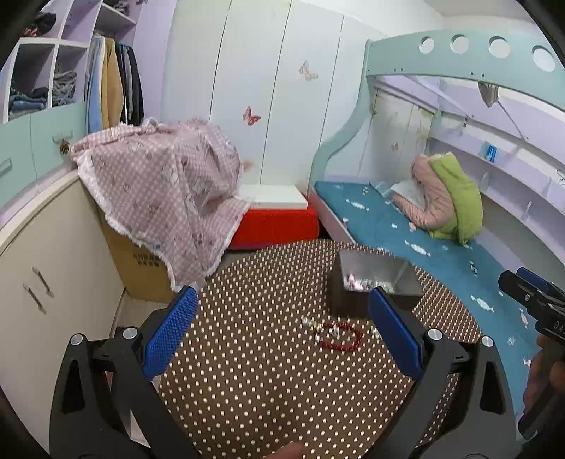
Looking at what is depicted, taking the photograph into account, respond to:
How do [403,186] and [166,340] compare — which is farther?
[403,186]

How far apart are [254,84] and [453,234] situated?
1657 mm

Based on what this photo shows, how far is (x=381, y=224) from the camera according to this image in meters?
1.206

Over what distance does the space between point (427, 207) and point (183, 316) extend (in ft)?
4.922

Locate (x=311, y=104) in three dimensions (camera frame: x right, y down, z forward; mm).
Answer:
(201, -851, 1325)

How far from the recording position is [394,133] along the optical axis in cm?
154.0

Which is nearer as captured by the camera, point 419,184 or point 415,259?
point 415,259

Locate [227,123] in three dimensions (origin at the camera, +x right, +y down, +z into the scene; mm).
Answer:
(-363, -688, 1282)

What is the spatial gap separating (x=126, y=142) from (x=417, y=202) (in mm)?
1686

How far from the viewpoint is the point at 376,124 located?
1.474 m

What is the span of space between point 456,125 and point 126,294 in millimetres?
2785

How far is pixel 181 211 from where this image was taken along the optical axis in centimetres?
72.3

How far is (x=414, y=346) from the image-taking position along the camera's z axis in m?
0.061

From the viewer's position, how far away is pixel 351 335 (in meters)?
0.283

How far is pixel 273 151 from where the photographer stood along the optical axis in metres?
1.464

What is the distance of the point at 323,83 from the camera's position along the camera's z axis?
1247 mm

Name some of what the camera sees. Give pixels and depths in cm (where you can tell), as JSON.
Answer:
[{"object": "dark open box", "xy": [367, 282], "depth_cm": 37.4}, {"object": "cream cabinet", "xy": [46, 282]}, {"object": "red bead bracelet", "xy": [340, 339]}, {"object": "pink checked cloth", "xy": [166, 191], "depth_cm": 68.5}, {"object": "round polka-dot table", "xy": [268, 388], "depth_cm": 20.4}]

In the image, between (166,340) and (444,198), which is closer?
(166,340)
